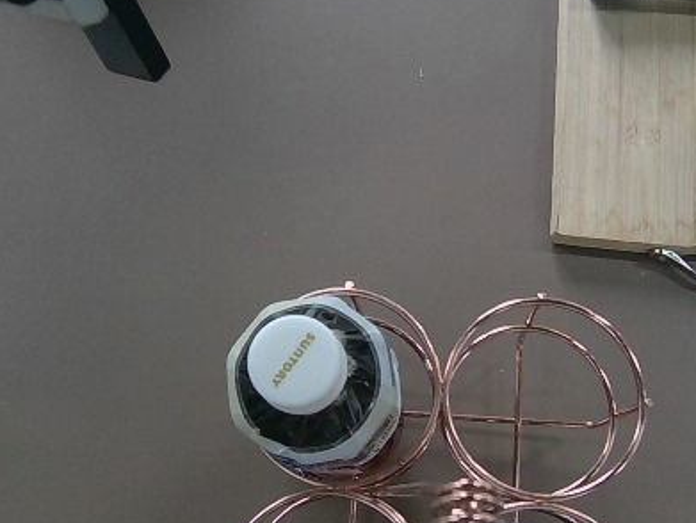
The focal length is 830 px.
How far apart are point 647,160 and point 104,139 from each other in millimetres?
338

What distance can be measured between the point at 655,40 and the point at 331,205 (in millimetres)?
237

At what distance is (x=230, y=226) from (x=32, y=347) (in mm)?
134

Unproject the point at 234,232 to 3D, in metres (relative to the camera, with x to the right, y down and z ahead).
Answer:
(-0.069, -0.018, 0.510)

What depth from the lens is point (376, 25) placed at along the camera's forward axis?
1.823 ft

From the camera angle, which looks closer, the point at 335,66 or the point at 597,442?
the point at 597,442

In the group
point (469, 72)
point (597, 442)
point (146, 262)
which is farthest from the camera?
point (469, 72)

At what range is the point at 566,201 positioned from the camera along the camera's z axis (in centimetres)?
49.4

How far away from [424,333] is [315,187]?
0.117 m

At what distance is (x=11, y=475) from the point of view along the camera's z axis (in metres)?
0.467

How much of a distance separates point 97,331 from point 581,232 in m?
0.291

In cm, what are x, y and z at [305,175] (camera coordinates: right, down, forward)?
(-2.6, -5.4, 52.1)

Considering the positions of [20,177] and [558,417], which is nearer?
[558,417]

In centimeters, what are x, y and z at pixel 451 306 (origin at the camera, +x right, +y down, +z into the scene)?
(6.2, 2.7, 49.2)

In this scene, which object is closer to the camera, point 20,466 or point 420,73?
point 20,466

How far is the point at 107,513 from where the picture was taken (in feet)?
1.505

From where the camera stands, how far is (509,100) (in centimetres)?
53.5

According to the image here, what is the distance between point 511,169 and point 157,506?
0.290m

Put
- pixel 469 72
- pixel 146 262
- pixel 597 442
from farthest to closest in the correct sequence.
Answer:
pixel 469 72
pixel 146 262
pixel 597 442

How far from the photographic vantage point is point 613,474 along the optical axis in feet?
1.440

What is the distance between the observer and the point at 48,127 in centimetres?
53.6

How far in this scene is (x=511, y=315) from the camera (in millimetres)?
489

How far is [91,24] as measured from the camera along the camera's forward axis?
8.83 inches
